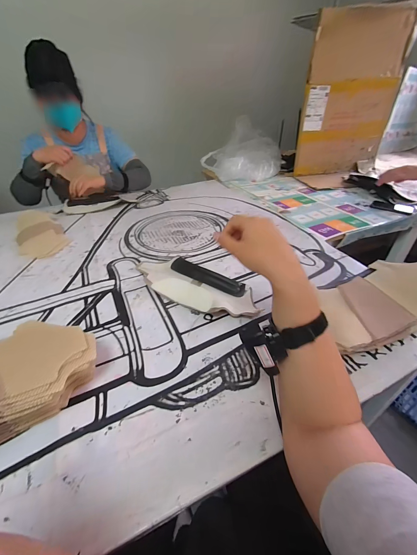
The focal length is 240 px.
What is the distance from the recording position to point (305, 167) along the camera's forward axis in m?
1.28

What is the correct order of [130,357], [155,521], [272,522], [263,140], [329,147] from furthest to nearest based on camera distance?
[263,140]
[329,147]
[130,357]
[272,522]
[155,521]

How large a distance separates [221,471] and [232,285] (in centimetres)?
37.8

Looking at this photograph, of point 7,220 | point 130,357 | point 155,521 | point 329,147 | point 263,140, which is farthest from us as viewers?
point 263,140

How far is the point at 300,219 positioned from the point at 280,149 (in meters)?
0.73

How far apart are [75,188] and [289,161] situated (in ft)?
3.69

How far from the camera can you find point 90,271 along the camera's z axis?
69.1 centimetres

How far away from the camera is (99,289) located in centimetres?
62.3

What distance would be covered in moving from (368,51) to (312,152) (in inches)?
15.63

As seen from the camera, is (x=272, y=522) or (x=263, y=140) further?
(x=263, y=140)

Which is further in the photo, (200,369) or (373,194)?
(373,194)

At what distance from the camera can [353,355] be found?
0.47 m

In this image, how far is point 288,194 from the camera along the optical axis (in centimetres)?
111.0

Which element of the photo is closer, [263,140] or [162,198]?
[162,198]

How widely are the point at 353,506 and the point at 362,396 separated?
21.7cm

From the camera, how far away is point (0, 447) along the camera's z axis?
0.36m

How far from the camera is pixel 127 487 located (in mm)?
318

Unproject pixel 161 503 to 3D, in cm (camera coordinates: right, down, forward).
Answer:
(-5.8, 27.9, 30.3)

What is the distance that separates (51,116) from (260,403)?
1305 mm

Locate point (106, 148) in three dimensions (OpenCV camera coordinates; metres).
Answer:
(-0.494, -0.631, 1.186)

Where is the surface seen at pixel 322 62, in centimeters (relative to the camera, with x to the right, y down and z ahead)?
(47.6, -89.8, 101.8)

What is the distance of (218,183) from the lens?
1226mm

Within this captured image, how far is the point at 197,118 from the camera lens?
53.58 inches
